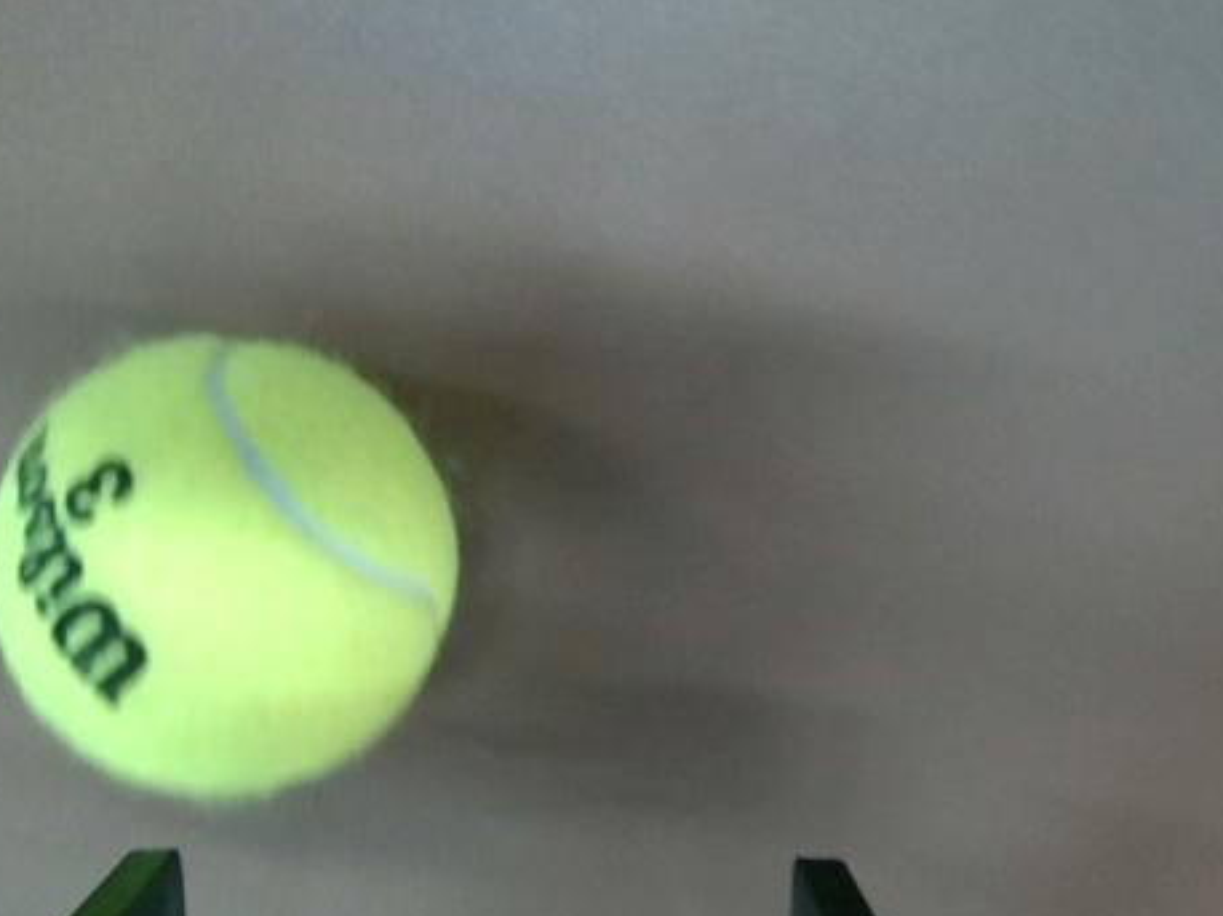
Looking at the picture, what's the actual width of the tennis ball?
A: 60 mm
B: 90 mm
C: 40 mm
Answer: A: 60 mm
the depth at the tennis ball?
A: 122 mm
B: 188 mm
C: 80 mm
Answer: A: 122 mm
